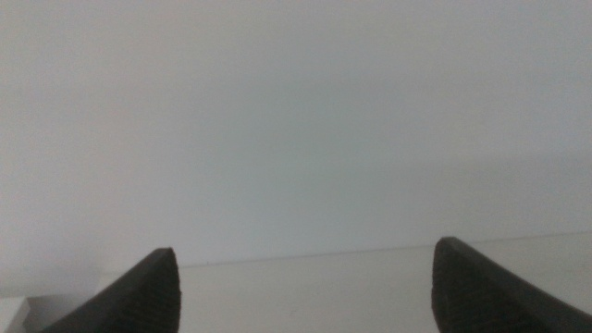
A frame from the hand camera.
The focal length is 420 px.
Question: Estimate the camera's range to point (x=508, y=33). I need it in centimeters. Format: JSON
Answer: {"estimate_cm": 58.6}

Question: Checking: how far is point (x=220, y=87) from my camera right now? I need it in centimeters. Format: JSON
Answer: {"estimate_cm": 57.0}

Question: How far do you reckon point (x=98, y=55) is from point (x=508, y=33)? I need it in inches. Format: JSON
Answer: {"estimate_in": 21.6}

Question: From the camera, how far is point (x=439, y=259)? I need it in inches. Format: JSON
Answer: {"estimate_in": 4.5}

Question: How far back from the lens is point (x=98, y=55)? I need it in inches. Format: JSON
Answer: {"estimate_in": 21.0}

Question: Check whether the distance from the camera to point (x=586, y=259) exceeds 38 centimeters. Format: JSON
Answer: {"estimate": true}

